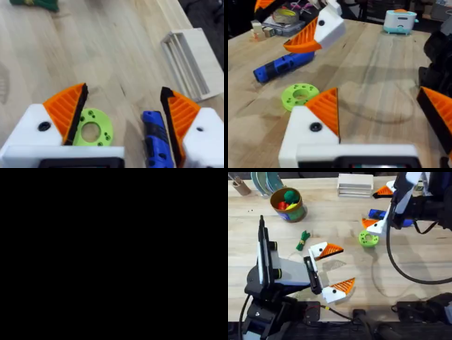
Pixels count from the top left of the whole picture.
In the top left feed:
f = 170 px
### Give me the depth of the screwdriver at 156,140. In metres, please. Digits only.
0.334

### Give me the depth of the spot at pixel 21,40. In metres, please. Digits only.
0.360

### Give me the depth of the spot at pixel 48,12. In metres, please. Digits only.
0.397

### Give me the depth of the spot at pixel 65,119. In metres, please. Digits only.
0.163

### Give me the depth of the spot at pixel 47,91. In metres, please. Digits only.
0.343

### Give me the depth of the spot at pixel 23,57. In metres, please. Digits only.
0.351

